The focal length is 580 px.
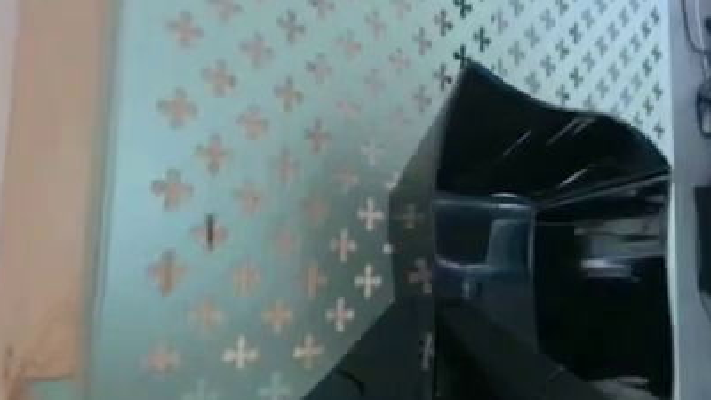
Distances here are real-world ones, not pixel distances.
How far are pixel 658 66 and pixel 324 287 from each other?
0.612 ft

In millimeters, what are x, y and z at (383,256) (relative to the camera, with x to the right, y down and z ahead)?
(7, 14, 144)

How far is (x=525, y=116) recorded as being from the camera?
0.426ft

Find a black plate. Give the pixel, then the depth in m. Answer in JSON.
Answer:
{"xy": [562, 192], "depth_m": 0.147}

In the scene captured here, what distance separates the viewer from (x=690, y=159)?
2431mm

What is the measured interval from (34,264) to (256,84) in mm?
145

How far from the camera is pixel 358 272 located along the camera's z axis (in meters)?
0.139

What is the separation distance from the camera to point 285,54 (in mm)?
133

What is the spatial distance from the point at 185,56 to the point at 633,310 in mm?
117

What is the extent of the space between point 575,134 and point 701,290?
2.707 metres

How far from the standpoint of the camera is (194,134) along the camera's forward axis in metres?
0.118

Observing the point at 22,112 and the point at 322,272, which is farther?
the point at 22,112

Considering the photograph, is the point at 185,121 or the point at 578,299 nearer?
the point at 185,121

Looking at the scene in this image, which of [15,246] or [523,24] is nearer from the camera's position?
[523,24]

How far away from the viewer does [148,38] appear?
0.115 m

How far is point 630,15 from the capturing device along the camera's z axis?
0.229 metres

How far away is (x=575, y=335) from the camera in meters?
0.139

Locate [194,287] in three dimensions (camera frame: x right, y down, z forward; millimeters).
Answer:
(-32, 17, 115)
